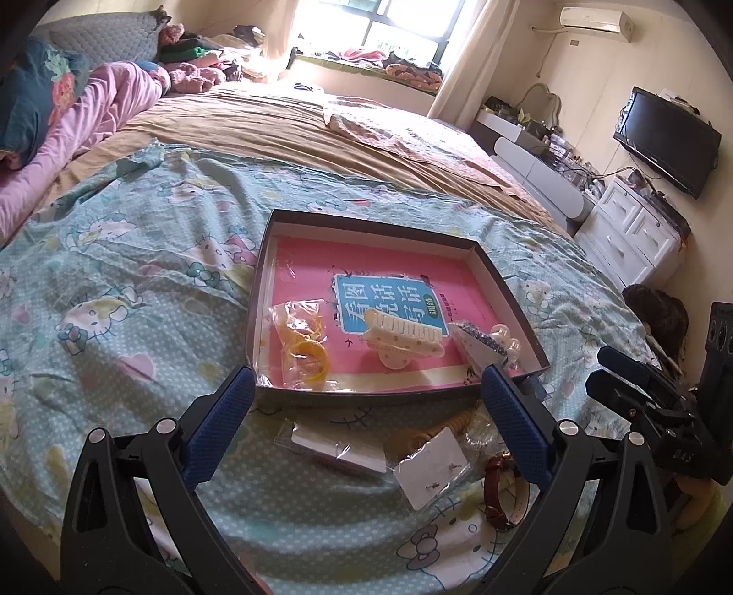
Q1. What's the distance to the spot at pixel (403, 101) from the camera position? Reply in plain English.
A1. 2325 millimeters from the camera.

Q2. What distance separates the spot at pixel (458, 143) from the camera? Reply in plain English.
A2. I'd say 1212 millimeters.

Q3. Give me the depth of the spot at pixel (174, 313). Reply in plain English.
A3. About 220 millimeters from the camera.

Q4. What's the extra depth of the spot at pixel (353, 251) beyond the spot at pixel (352, 496)? Reply in plain English.
A4. Something like 208 millimeters.

Q5. Range to the spot at pixel (511, 344)? Reply in plain English.
A5. I'd say 282 millimeters.

Q6. Along the viewing direction, how far away is the spot at pixel (177, 343)? Reply in plain English.
A6. Maybe 201 millimeters.

